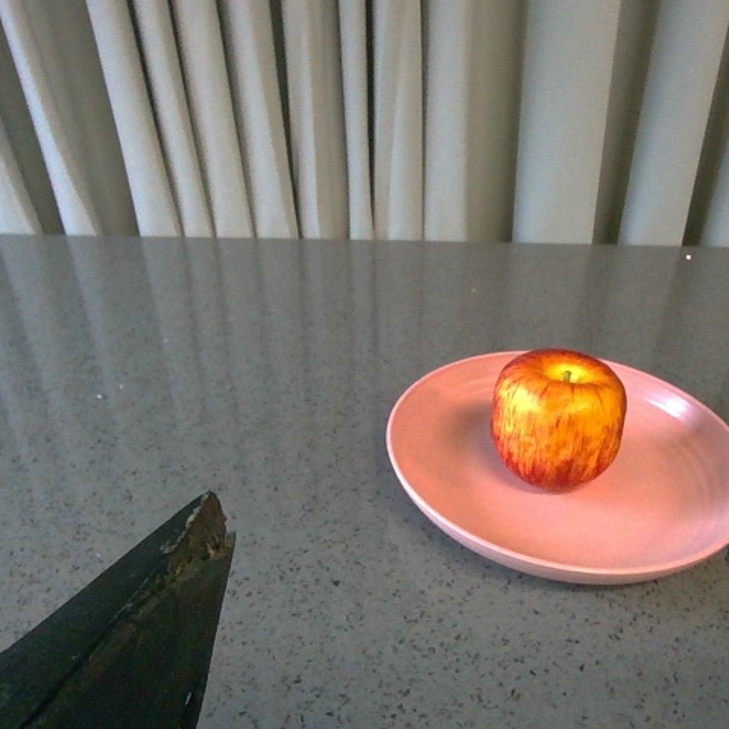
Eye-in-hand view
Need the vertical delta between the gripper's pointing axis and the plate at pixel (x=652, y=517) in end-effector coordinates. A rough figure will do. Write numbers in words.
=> Down: one hundred fifty-one millimetres
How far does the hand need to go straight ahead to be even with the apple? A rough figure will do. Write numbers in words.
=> One hundred seventy-two millimetres
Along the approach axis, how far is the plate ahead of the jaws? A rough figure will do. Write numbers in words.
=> One hundred fifty-six millimetres
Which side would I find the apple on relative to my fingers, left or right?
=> Right
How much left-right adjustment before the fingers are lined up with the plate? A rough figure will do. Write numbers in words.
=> Right: one hundred fifteen millimetres
